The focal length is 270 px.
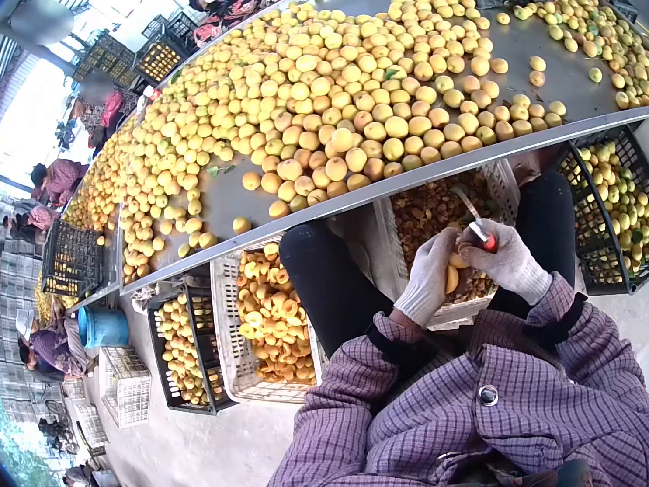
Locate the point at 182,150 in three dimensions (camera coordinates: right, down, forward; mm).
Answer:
(-438, -278, 703)

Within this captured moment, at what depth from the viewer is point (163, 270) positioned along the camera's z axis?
0.647 m

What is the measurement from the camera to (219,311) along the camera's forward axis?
0.791 m

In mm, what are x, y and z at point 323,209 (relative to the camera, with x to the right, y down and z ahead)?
(-3, -63, 492)

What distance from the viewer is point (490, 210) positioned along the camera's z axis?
0.666m

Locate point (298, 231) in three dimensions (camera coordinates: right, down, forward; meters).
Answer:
(-0.048, -0.022, 0.488)

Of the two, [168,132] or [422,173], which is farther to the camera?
[168,132]

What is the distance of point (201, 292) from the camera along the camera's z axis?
0.920 metres

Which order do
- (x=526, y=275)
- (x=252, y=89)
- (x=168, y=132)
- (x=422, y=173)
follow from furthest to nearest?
(x=168, y=132) → (x=252, y=89) → (x=422, y=173) → (x=526, y=275)

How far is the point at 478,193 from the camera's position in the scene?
2.306 ft

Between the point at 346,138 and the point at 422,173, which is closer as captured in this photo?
the point at 422,173

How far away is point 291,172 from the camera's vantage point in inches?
21.31

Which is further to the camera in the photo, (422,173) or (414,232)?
(414,232)

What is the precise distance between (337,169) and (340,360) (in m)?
0.339

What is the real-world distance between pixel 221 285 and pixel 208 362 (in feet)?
0.928

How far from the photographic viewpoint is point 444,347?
1.247 ft

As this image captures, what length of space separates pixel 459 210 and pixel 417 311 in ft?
1.608

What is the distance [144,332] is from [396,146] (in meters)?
1.744

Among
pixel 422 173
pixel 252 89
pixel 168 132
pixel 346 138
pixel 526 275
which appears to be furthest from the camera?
pixel 168 132

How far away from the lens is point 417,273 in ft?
1.163

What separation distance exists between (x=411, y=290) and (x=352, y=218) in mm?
590

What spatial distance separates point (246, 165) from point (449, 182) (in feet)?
1.969

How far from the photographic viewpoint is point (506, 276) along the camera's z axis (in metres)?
0.278
